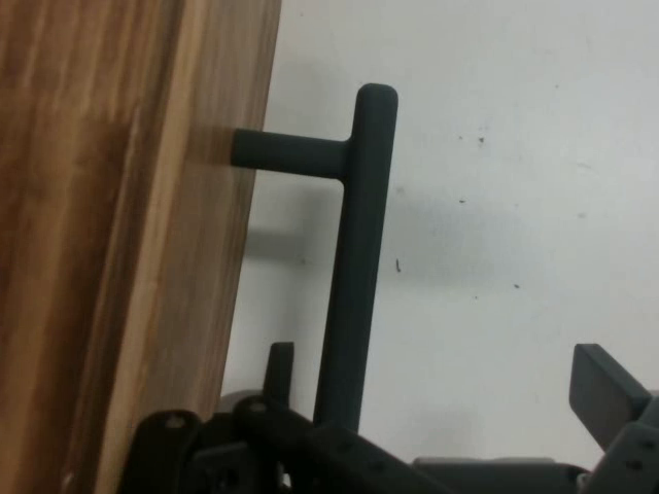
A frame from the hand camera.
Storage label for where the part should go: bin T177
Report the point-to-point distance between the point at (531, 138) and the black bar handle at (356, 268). Around 5.2 in
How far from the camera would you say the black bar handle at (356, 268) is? Around 8.4 in
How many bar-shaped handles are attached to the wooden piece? One handle
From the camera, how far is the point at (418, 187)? Around 11.5 in
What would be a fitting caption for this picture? A gripper close to a dark bar handle on a wooden front.
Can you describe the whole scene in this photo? A dark bar handle sticks out from the side of a brown wooden piece on the left. Behind it is a pale surface with a few small dark specks. Black gripper parts reach in along the bottom edge.
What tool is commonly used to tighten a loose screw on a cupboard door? A screwdriver
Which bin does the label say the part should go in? The part should go in bin T177.
